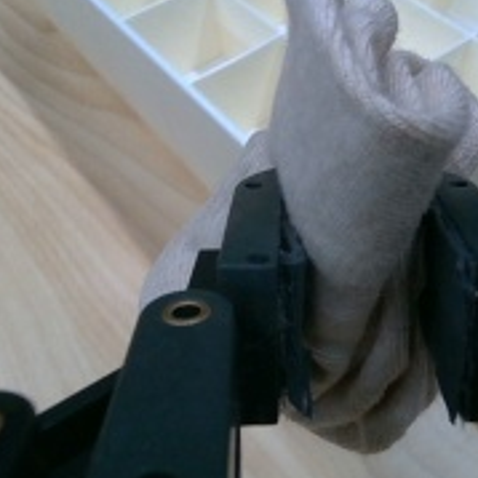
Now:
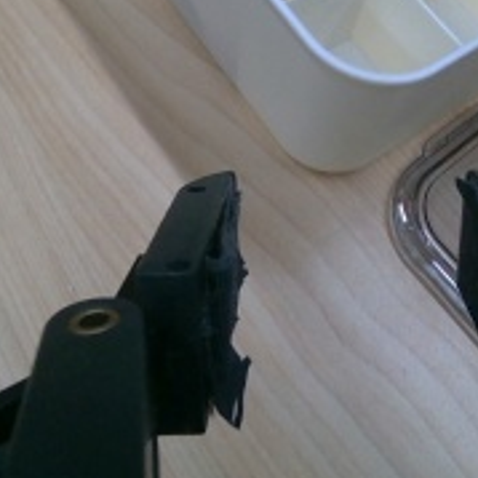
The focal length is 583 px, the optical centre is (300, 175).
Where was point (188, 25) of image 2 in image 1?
[207, 187]
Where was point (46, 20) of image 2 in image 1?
[80, 203]
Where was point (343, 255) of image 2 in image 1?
hidden
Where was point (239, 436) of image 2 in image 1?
out of view
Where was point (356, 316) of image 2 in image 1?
[403, 465]
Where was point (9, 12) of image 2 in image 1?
[48, 201]
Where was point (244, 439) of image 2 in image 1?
out of view
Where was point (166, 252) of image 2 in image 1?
on the gripper
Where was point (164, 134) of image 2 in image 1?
hidden
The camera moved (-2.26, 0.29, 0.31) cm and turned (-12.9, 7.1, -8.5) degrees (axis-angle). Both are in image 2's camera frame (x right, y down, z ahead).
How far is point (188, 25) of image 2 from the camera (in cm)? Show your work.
In image 1: (207, 187)
Lens distortion: small
Corrected for the turn = (207, 187) rotated by (12.9, -7.1, 8.5) degrees = (137, 32)
Parallax in x = 137 - 188 = -51 px
Pixels from centre = 137 - 300 = -163 px
Depth = (focal length × move right - pixels from centre × move ahead) / parallax = (583 × (-2.26) - (-163) × 0.31) / (-51) = (-1317.58 - (-50.53)) / (-51) = -1267.05 / (-51) = 24.8 cm
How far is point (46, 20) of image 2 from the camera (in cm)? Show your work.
In image 1: (80, 203)
Lens distortion: small
Corrected for the turn = (80, 203) rotated by (12.9, -7.1, 8.5) degrees = (-5, 27)
Parallax in x = -5 - 46 = -51 px
Pixels from centre = -5 - 300 = -305 px
Depth = (focal length × move right - pixels from centre × move ahead) / parallax = (583 × (-2.26) - (-305) × 0.31) / (-51) = (-1317.58 - (-94.55)) / (-51) = -1223.03 / (-51) = 24.0 cm
